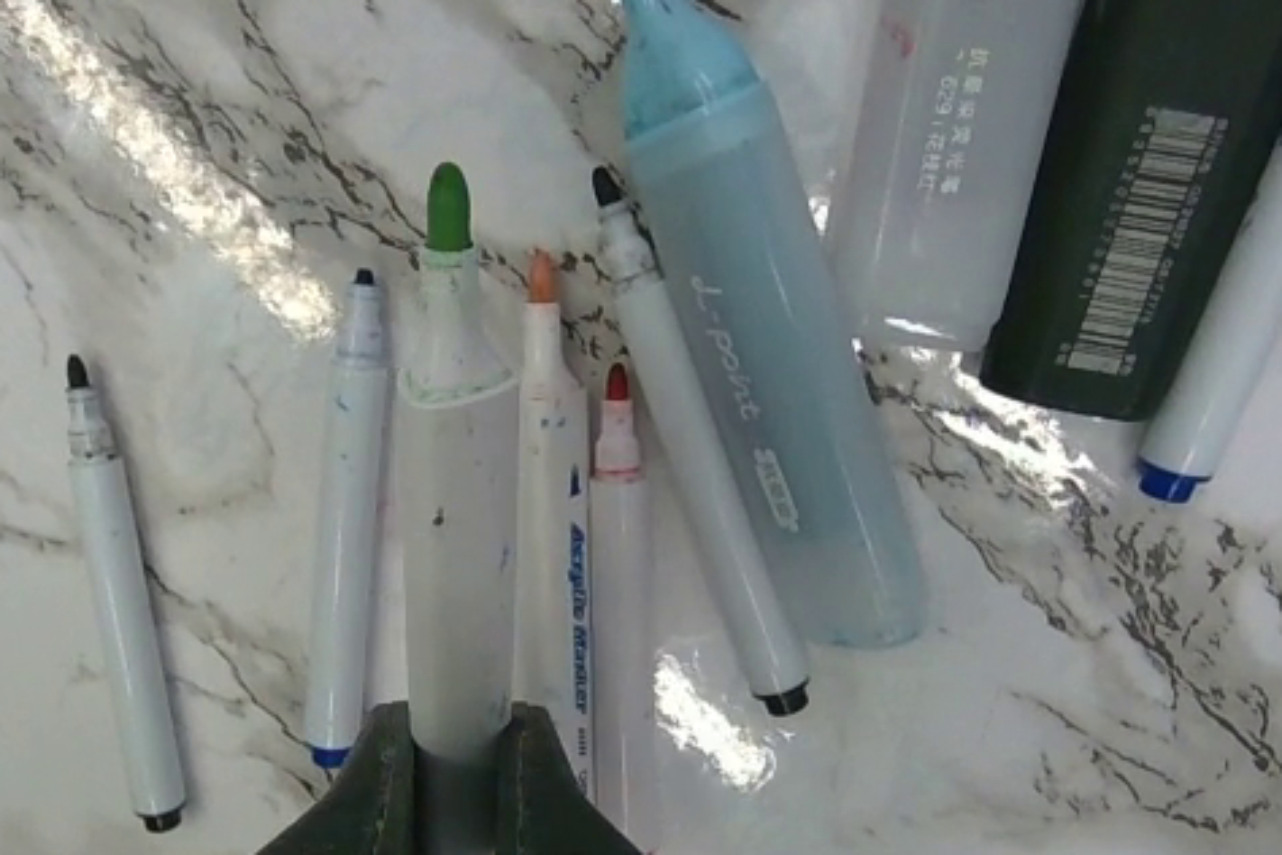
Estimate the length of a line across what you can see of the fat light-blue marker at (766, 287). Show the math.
Real span ≈ 2.2 cm
Edges: (676, 317), (828, 268)
Span in pixels = √((828 - 676)² + (317 - 268)²) = 160 px
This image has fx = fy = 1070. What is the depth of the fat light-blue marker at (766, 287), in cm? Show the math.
Depth = focal length × real span / span in pixels = 1070 × 2.2 / 160 = 14.7 cm
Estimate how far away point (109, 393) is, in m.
0.179
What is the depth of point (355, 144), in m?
0.158
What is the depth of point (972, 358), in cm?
15.5
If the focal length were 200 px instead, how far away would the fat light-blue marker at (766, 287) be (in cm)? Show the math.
Depth = focal length × real span / span in pixels = 200 × 2.2 / 160 = 2.8 cm
